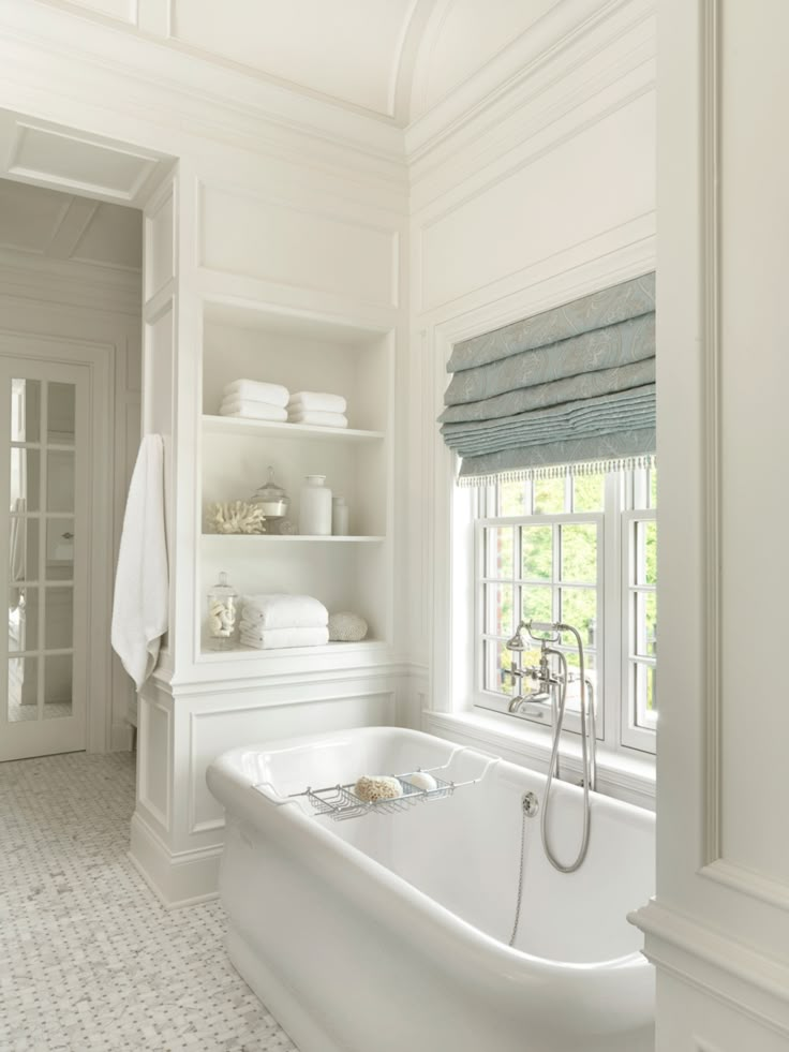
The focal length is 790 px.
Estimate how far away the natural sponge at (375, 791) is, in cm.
227.7
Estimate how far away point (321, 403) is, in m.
3.148
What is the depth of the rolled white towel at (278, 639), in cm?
303.5
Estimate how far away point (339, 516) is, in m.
3.359
